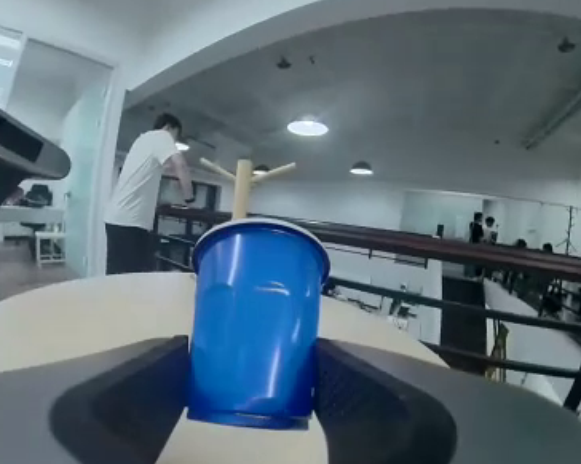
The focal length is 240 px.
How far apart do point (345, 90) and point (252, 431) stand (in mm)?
4439

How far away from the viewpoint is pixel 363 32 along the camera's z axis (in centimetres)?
235.9

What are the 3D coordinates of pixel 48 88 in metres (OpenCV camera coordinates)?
(-2.208, -1.352, 1.348)

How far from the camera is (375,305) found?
17.623ft

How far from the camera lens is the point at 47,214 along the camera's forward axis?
2.178 m

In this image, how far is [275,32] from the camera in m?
1.194

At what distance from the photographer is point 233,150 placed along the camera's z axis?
525.7 centimetres

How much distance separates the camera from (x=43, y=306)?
0.357 metres

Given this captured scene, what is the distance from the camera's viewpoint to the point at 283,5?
1037 mm

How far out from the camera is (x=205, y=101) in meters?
4.194

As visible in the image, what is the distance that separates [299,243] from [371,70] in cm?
400.1

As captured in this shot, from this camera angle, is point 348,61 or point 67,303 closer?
point 67,303

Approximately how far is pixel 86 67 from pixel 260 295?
9.109 ft

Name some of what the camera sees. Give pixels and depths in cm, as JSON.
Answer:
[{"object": "mug tree", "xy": [245, 185], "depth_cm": 33.6}, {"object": "blue cup", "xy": [254, 322], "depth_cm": 10.0}]

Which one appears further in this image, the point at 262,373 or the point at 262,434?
the point at 262,434

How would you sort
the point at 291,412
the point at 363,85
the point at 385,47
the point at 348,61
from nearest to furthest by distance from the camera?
the point at 291,412 < the point at 385,47 < the point at 348,61 < the point at 363,85

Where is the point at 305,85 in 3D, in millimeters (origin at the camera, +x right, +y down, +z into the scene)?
(305, -2418, 3616)

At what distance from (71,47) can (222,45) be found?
1442 millimetres
